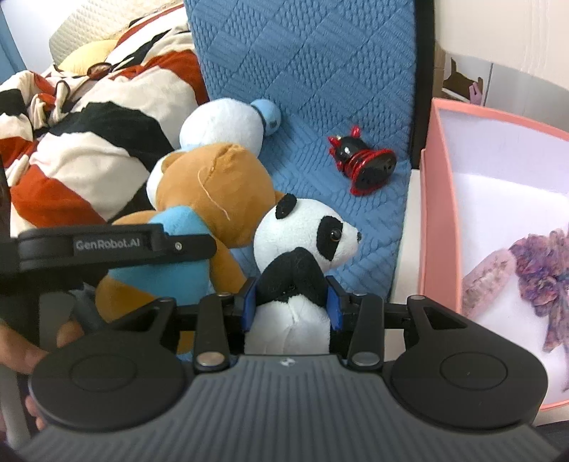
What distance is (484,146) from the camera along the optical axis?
278 mm

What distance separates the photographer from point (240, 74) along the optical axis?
371 millimetres

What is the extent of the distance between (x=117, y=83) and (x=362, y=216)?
49.8 centimetres

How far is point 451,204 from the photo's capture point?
170 millimetres

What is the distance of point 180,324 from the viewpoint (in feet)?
0.29

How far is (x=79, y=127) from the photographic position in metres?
0.34

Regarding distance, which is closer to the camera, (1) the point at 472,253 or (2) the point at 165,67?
(1) the point at 472,253

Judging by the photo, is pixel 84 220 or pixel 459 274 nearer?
pixel 459 274

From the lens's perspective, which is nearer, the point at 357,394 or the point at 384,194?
the point at 357,394

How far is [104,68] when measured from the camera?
0.60 m

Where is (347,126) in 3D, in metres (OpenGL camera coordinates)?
(0.092, 0.152, -0.368)

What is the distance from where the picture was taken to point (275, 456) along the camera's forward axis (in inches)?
1.31

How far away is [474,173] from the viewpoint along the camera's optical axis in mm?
320

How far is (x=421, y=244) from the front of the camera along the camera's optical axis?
278mm

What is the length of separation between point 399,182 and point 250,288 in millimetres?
290

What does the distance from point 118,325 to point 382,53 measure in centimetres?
34.6

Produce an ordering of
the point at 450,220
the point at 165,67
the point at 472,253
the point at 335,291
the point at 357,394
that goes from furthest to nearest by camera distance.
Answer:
the point at 165,67
the point at 472,253
the point at 450,220
the point at 335,291
the point at 357,394

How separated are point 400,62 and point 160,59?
0.45 metres

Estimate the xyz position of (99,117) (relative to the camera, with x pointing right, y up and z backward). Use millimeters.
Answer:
(-301, 181, -335)

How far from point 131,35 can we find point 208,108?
0.77 m

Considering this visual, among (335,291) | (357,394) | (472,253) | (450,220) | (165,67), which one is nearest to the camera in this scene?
(357,394)

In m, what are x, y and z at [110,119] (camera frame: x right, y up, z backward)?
(-0.274, 0.174, -0.336)

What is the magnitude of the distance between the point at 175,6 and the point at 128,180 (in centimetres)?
73.6
